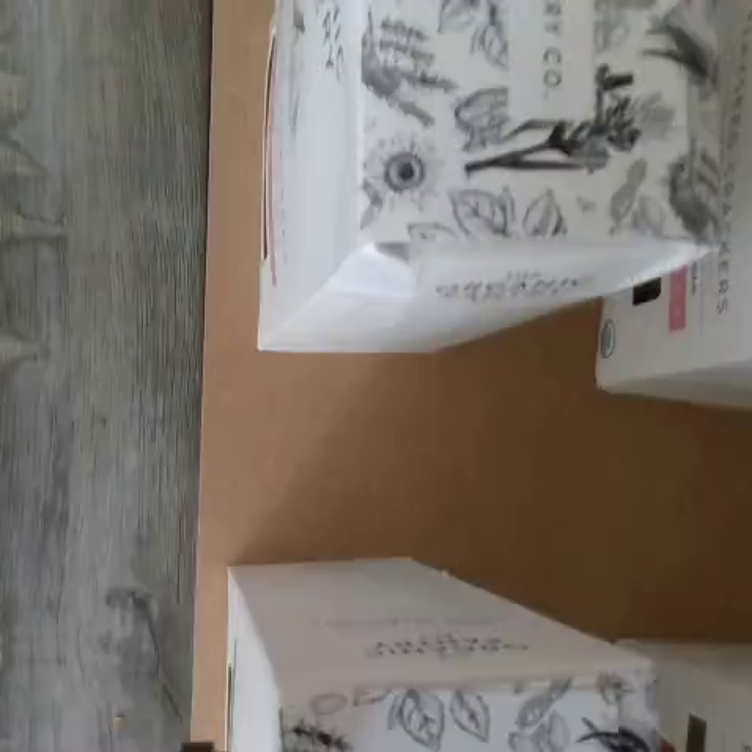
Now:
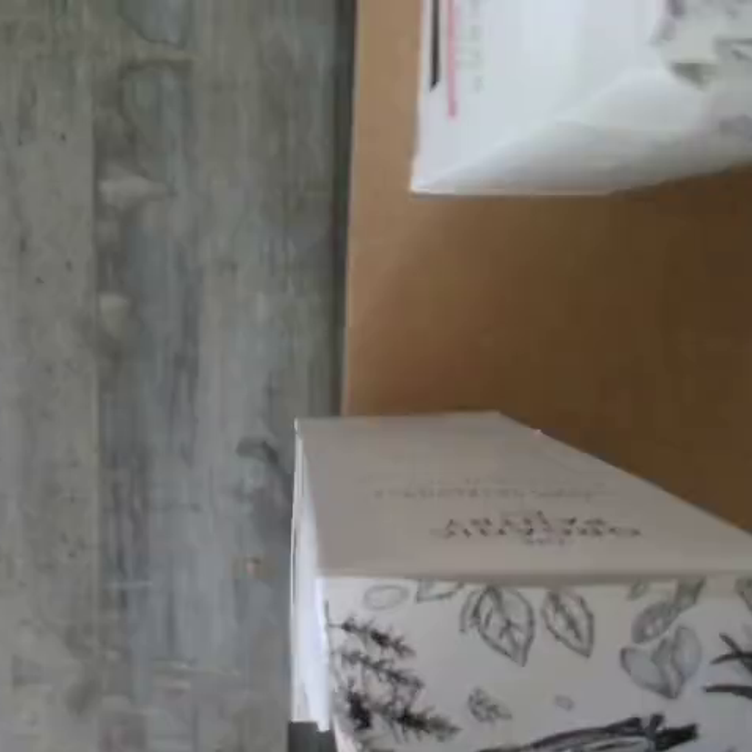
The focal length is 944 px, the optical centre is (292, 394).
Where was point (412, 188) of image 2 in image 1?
[259, 345]
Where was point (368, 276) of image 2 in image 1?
[220, 427]
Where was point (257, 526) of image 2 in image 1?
[124, 678]
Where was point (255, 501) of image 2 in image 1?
[123, 652]
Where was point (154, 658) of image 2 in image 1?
out of view
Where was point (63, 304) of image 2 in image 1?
out of view
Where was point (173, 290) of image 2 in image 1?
[45, 444]
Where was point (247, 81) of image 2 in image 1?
[118, 254]
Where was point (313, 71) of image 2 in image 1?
[180, 246]
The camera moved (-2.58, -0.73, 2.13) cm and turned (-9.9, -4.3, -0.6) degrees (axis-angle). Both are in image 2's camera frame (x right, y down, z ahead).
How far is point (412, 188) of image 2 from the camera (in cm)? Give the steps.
Match in image 1: (259, 345)
Lens distortion: small
Corrected for the turn = (259, 345) rotated by (9.9, 4.3, 0.6) degrees = (332, 178)
Shift in x = 332 - 412 = -80 px
Pixels from centre = 332 - 292 = 40 px
Depth = (focal length * move right - pixels from centre * move ahead) / shift = (944 * (-2.58) - 40 * 2.13) / (-80) = (-2435.52 - 85.2) / (-80) = -2520.72 / (-80) = 31.5 cm
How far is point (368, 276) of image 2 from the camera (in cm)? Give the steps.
Match in image 1: (220, 427)
Lens distortion: small
Corrected for the turn = (220, 427) rotated by (9.9, 4.3, 0.6) degrees = (291, 263)
Shift in x = 291 - 368 = -77 px
Pixels from centre = 291 - 292 = -1 px
Depth = (focal length * move right - pixels from centre * move ahead) / shift = (944 * (-2.58) - (-1) * 2.13) / (-77) = (-2435.52 - (-2.13)) / (-77) = -2433.39 / (-77) = 31.6 cm
